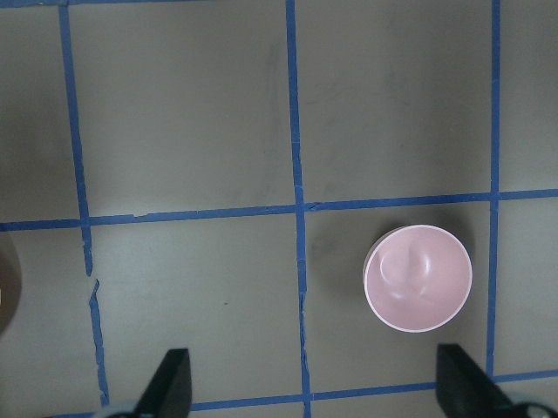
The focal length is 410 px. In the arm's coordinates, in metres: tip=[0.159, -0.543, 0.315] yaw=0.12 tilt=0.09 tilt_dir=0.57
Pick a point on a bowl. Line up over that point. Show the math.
Bowl: pixel (417, 273)
Going straight down, the gripper lands at: (272, 242)
Gap right in the image ≈ 0.170 m
Gap up in the image ≈ -0.043 m
Image right, in the arm's axes = (cos(yaw), sin(yaw)) = (cos(0.12), sin(0.12)) = (0.993, 0.120)
Image up, in the arm's axes = (-sin(yaw), cos(yaw)) = (-0.120, 0.993)
Move = gap right × image right + gap up × image up = 0.170 × (0.993, 0.120) + (-0.043) × (-0.120, 0.993) = (0.174, -0.022) m
New position = tip + move = (0.159, -0.543) + (0.174, -0.022) = (0.333, -0.565) m
Distance to move = √(0.174² + (-0.022)²) = 0.175 m
Lined up already (within 0.02 m)? 0.175 ≥ 0.02, so no
